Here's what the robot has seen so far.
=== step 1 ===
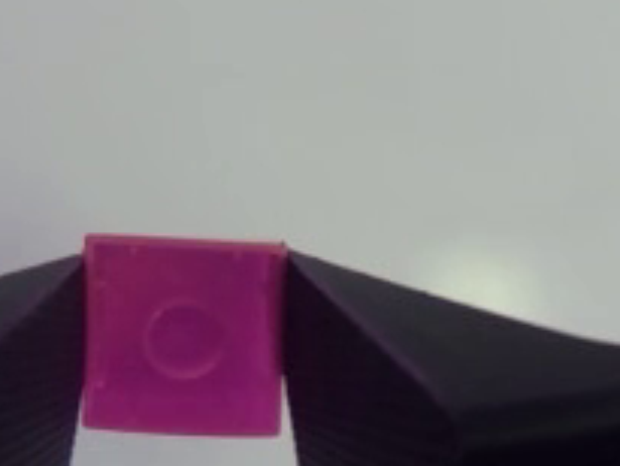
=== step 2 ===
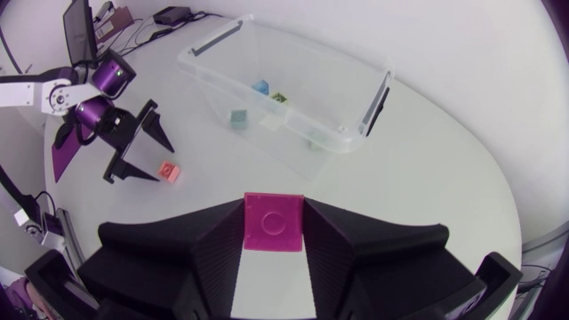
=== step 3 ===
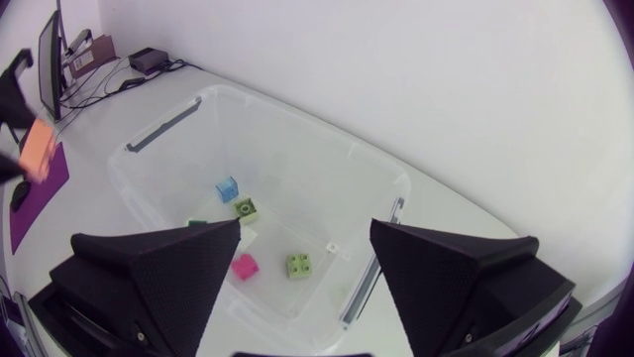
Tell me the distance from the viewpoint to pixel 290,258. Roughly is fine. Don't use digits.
twenty-nine centimetres
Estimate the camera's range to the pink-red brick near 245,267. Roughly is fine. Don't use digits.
twenty-seven centimetres
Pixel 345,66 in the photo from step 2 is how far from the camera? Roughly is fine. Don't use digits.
thirty centimetres
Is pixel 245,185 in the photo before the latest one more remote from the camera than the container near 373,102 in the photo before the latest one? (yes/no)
yes
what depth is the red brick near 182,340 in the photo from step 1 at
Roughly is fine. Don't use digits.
ten centimetres
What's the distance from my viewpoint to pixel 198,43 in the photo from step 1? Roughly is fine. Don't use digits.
twenty-four centimetres
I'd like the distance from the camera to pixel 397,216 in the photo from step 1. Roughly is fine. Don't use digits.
twenty-five centimetres
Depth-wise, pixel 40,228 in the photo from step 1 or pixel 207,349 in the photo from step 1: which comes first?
pixel 207,349 in the photo from step 1
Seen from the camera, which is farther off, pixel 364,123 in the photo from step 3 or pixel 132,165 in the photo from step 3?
pixel 364,123 in the photo from step 3
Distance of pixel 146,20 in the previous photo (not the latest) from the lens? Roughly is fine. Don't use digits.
eighty-nine centimetres
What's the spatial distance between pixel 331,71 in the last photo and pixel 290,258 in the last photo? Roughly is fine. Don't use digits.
thirty-eight centimetres
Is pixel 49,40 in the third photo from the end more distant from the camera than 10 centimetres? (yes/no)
yes
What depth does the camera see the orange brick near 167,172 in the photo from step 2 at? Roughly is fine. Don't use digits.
thirty-four centimetres
